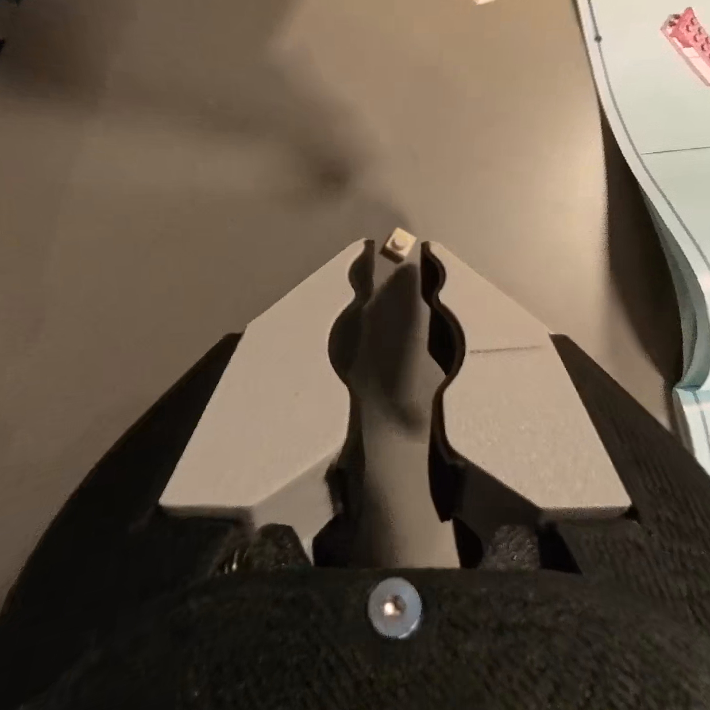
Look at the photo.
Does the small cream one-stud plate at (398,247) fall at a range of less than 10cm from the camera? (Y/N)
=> N
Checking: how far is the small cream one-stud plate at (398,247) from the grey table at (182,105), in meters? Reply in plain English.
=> The estimated distance from the grey table at (182,105) to the small cream one-stud plate at (398,247) is 0.097m.
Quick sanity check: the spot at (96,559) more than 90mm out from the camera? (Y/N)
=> N
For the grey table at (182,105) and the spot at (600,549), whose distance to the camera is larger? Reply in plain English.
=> Of the grey table at (182,105) and the spot at (600,549), the one sitting further away is the grey table at (182,105).
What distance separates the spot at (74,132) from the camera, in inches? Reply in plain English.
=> The spot at (74,132) appears at a camera distance of 6.6in.
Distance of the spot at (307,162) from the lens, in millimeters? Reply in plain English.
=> The spot at (307,162) lies at roughly 161mm from the camera.
